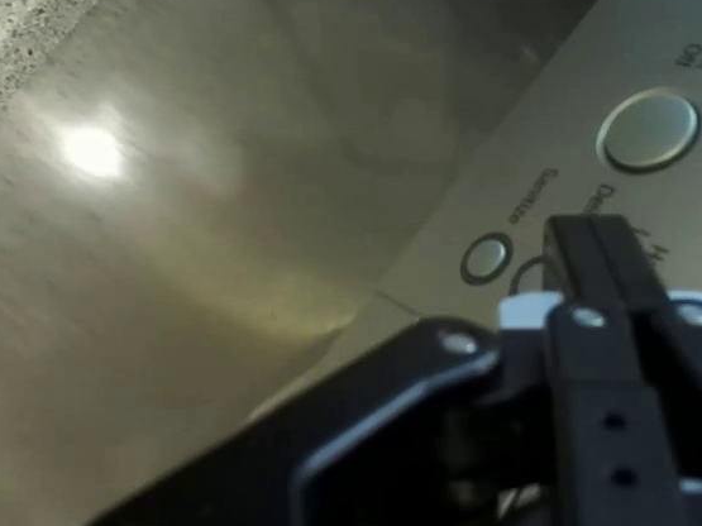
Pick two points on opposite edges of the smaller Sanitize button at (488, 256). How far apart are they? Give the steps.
Actual size ≈ 1.4 cm
Edges: (464, 281), (508, 237)
Size in the image = √((508 − 464)² + (281 − 237)²) = 62 px
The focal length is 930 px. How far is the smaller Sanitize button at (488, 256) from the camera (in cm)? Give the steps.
Depth = focal length × actual size ÷ size in the image = 930 × 1.4 ÷ 62 = 21.0 cm
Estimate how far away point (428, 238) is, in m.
0.220
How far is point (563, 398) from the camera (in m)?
0.103
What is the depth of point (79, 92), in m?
0.653
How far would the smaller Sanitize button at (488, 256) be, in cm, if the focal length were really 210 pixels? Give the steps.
Depth = focal length × actual size ÷ size in the image = 210 × 1.4 ÷ 62 = 4.7 cm
